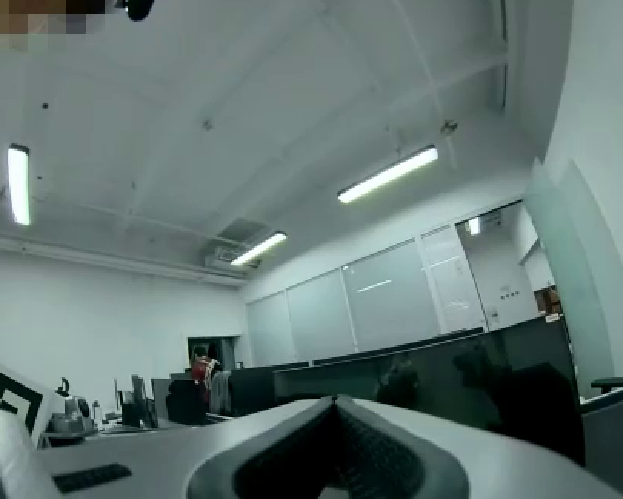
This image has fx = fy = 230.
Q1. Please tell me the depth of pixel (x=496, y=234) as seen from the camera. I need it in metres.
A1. 2.386

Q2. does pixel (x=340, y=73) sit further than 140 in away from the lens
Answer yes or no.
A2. No

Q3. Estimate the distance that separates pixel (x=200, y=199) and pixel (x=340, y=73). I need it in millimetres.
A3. 2475

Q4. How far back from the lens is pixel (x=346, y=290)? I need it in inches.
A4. 128.7

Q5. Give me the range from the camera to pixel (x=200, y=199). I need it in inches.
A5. 131.2

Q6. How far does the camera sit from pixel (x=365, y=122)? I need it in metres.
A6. 2.429

